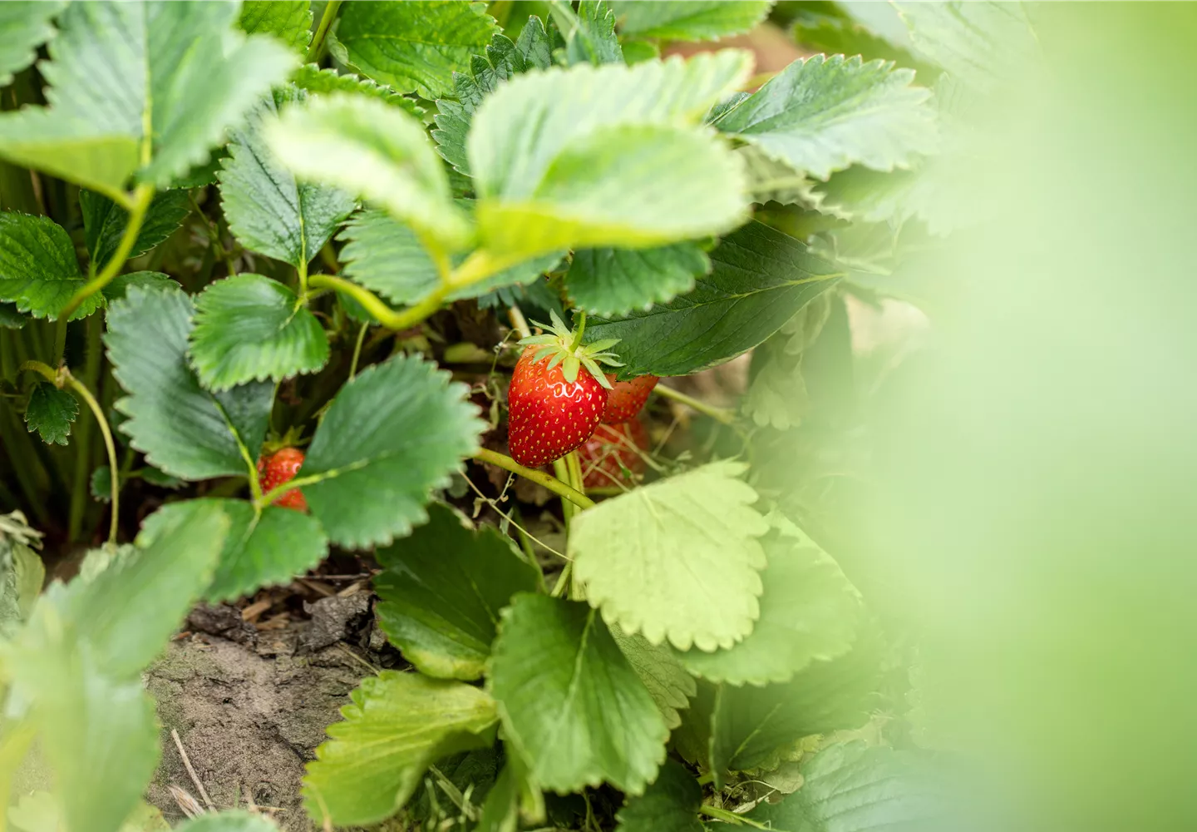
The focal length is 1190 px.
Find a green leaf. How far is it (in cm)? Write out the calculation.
Location: (606, 157)
Endpoints: (474, 181), (716, 138)
Size in the image = sqrt((716 - 474)**2 + (181 - 138)**2) = 246 px
True size ~ 4.8 cm
Distance = focal length * true size / size in the image = 1190 * 4.8 / 246 = 23.2 cm
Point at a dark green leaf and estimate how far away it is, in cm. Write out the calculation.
Location: (721, 304)
Endpoints: (620, 358), (816, 257)
Size in the image = sqrt((816 - 620)**2 + (358 - 257)**2) = 220 px
True size ~ 6.5 cm
Distance = focal length * true size / size in the image = 1190 * 6.5 / 220 = 35.2 cm
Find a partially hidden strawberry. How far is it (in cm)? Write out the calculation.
Location: (555, 393)
Endpoints: (529, 467), (583, 317)
Size in the image = sqrt((583 - 529)**2 + (467 - 317)**2) = 159 px
True size ~ 4.5 cm
Distance = focal length * true size / size in the image = 1190 * 4.5 / 159 = 33.7 cm
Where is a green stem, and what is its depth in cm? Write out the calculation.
Location: (117, 255)
Endpoints: (65, 320), (152, 186)
Size in the image = sqrt((152 - 65)**2 + (320 - 186)**2) = 160 px
True size ~ 3.5 cm
Distance = focal length * true size / size in the image = 1190 * 3.5 / 160 = 26.0 cm
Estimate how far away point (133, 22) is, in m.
0.260
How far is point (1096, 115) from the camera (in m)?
0.293
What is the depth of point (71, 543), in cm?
39.6
